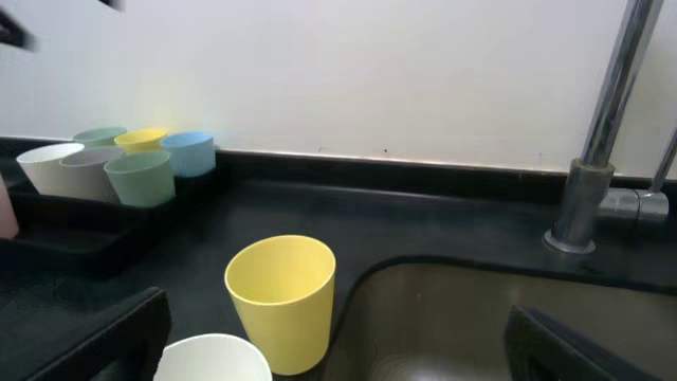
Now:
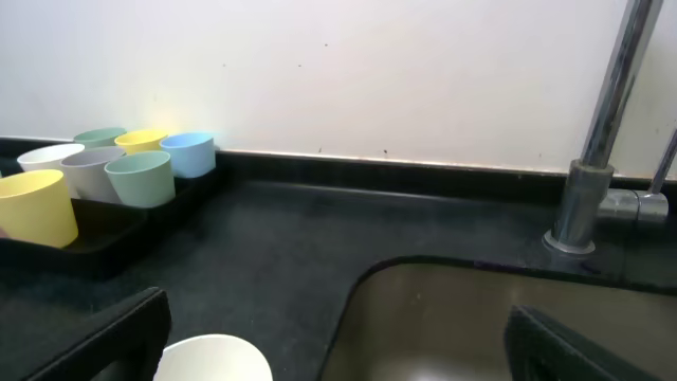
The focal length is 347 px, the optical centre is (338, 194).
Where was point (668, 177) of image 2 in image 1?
[668, 176]
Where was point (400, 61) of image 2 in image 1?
[400, 61]
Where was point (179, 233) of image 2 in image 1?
[179, 233]
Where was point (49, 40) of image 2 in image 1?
[48, 40]
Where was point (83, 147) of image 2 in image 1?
[82, 147]
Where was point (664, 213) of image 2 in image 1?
[665, 212]
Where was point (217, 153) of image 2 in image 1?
[217, 153]
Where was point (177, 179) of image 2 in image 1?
[177, 179]
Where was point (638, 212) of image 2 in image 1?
[638, 211]
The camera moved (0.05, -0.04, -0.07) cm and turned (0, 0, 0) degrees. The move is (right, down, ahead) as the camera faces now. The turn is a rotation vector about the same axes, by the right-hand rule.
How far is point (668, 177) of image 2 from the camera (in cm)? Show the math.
In image 1: (668, 176)
Lens distortion: small
Corrected for the turn = (668, 176) rotated by (0, 0, 0) degrees = (668, 176)
Disparity in y = 176 − 177 = -1 px, too small to triangulate
Depth by eye ≈ 43.6 cm
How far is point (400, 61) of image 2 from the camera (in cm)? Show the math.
In image 1: (400, 61)
Lens distortion: small
Corrected for the turn = (400, 61) rotated by (0, 0, 0) degrees = (400, 61)
Disparity in x = 400 − 400 = 0 px, too small to triangulate
Depth by eye ≈ 46.3 cm
